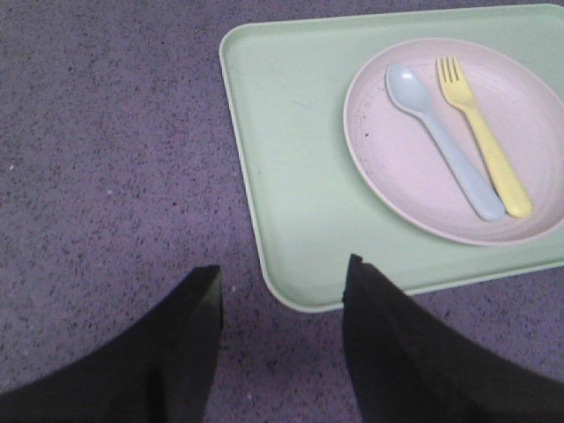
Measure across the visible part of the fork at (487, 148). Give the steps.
True size ≈ 15.7 cm
Opposite edges: (440, 58), (523, 217)
Apparent size = √((523 − 440)² + (217 − 58)²) = 179 px
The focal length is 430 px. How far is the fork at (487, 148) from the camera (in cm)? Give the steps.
Distance from the camera = focal length × true size ÷ apparent size = 430 × 15.7 ÷ 179 = 37.7 cm
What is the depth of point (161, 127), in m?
0.353
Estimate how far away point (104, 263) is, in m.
0.300
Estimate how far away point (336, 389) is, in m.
0.282
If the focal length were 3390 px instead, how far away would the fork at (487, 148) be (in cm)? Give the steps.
Distance from the camera = focal length × true size ÷ apparent size = 3390 × 15.7 ÷ 179 = 297.3 cm
